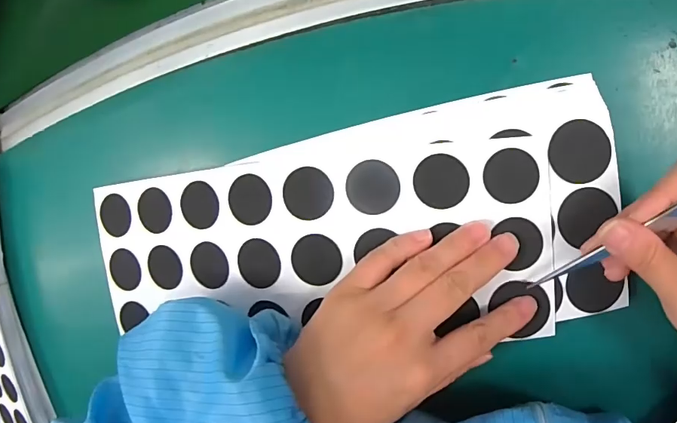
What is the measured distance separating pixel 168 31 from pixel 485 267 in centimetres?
26.3

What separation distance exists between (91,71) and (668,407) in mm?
504

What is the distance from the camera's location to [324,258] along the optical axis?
0.264 metres

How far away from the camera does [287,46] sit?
0.273 meters

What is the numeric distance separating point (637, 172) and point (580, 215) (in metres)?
0.047

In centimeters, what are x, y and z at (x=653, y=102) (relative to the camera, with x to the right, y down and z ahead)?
(17.7, -6.5, 21.6)

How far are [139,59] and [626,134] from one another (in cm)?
33.0

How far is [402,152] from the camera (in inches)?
9.68

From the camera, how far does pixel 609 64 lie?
222mm

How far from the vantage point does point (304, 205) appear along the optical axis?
26.3cm

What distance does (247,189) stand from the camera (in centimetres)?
27.1

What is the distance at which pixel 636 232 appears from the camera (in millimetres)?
178

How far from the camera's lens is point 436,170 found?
0.792 ft

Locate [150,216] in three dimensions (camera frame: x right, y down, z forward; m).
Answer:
(-0.129, 0.003, 0.296)

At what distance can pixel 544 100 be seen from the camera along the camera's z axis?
228 mm

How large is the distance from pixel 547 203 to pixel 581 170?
0.026 meters

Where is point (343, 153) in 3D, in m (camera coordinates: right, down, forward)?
(0.003, -0.032, 0.256)
